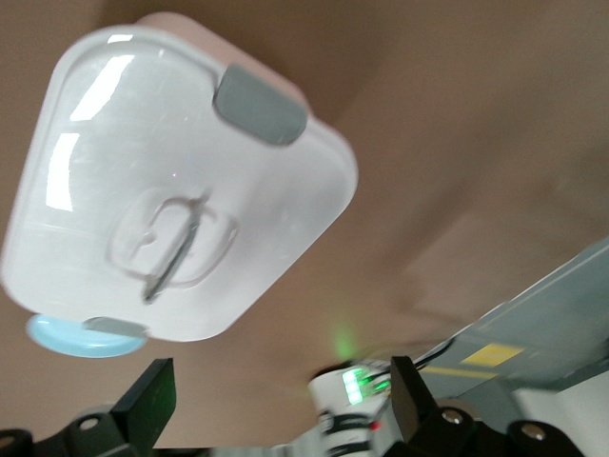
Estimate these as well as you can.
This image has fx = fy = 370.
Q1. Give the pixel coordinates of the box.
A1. (x=181, y=181)

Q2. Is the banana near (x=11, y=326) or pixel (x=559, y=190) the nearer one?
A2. I can't spot any banana.

